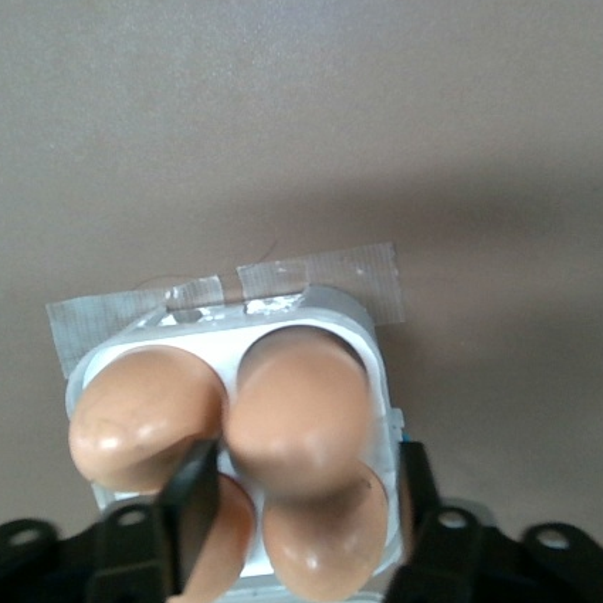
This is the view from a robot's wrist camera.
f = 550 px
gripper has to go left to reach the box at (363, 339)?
no
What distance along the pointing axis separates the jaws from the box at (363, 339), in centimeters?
0.8 cm along the approach axis.
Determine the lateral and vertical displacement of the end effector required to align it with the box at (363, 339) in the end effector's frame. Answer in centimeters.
The gripper should go 1.6 cm right and 3.8 cm up.
